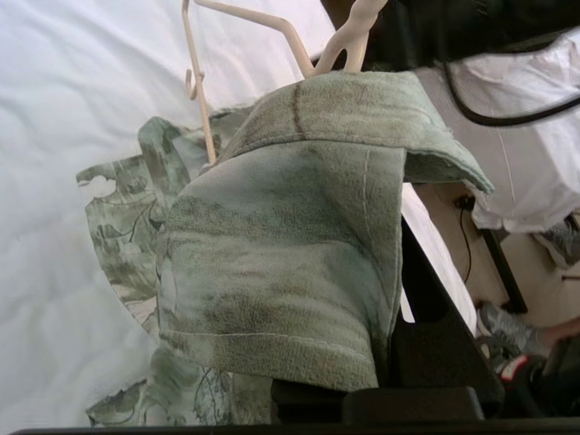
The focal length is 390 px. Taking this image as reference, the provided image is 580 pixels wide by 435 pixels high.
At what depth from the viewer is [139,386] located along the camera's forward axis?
1.173ft

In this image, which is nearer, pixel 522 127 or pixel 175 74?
pixel 175 74

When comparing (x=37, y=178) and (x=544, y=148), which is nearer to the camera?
(x=37, y=178)

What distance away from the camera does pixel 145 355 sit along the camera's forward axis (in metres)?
0.373

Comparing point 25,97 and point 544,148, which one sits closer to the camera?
point 25,97

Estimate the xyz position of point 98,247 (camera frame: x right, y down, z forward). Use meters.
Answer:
(-0.179, 0.028, 0.383)

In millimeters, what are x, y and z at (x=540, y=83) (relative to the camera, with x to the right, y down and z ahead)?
(568, -304, 850)

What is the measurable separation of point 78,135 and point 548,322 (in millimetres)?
1740

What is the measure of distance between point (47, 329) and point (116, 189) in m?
0.140

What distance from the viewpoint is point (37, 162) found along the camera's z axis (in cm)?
39.4

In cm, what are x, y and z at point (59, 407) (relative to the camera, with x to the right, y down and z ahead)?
(-18.7, 15.5, 33.1)

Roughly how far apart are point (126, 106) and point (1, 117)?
4.34 inches

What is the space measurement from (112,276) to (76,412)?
0.116 m

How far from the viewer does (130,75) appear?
1.456ft

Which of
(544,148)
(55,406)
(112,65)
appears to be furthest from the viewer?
(544,148)

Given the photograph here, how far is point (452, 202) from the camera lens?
1.478 meters

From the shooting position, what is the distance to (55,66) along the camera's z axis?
420mm

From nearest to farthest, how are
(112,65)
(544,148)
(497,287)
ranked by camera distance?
(112,65)
(544,148)
(497,287)

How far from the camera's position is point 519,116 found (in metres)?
0.869

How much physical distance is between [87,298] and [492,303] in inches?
54.72

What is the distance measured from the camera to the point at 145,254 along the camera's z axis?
391 mm

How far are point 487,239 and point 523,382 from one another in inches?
44.90

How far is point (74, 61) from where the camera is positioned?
1.404 ft
